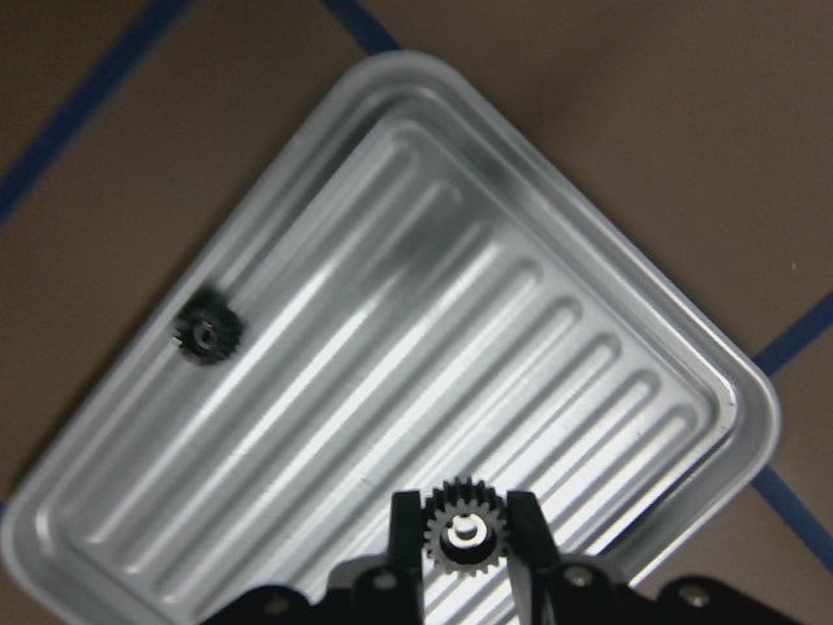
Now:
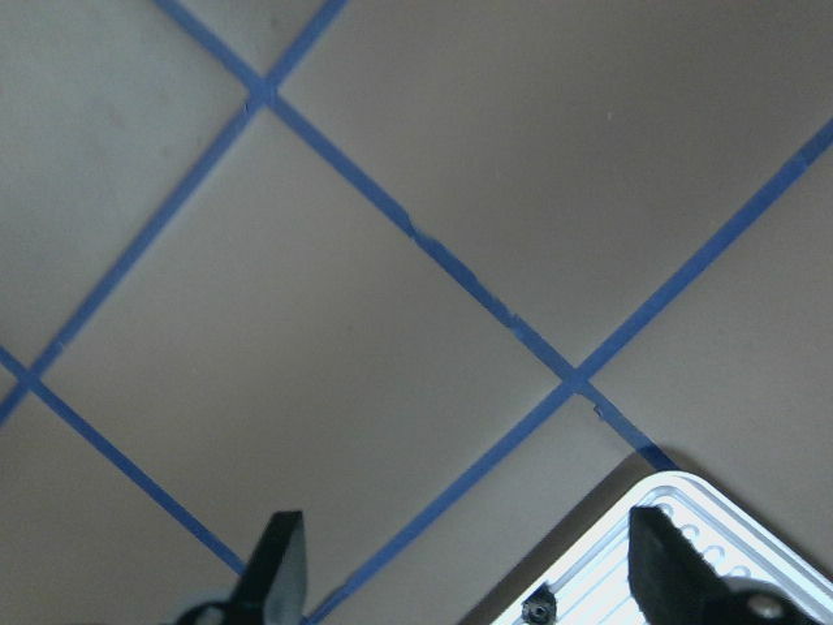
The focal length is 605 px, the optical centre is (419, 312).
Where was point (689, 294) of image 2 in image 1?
out of view
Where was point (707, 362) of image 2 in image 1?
out of view
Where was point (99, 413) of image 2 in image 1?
out of view
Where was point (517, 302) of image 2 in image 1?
out of view
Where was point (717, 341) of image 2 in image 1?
out of view
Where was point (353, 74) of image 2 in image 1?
out of view
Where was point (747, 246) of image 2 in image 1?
out of view
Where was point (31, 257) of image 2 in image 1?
out of view
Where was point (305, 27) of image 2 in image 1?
out of view
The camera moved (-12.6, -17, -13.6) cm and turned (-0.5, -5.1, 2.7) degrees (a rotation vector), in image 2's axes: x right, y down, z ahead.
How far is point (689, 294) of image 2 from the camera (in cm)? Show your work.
Same point in image 1: out of view, so can't triangulate
Estimated depth ≈ 33.0 cm
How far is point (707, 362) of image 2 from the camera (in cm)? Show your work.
Same point in image 1: out of view, so can't triangulate
Estimated depth ≈ 33.5 cm
